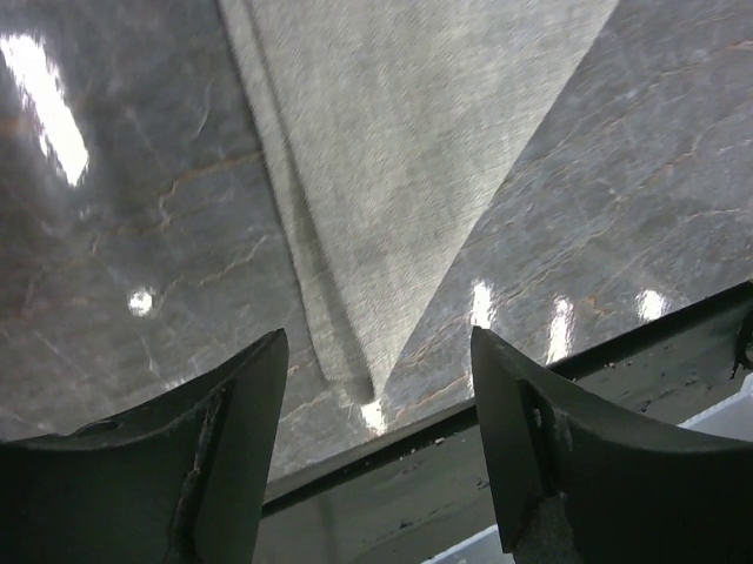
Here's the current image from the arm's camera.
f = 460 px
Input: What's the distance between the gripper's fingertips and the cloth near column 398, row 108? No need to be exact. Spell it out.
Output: Nine centimetres.
